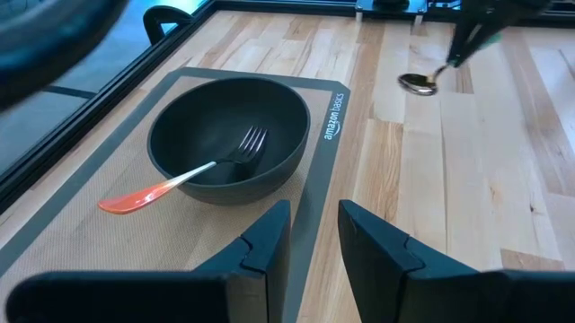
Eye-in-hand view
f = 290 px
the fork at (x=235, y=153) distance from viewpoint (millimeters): 316
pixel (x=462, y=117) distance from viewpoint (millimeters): 360
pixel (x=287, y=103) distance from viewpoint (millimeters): 301
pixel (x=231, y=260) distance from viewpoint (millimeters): 62
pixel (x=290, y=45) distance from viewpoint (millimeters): 510
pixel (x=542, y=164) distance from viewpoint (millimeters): 304
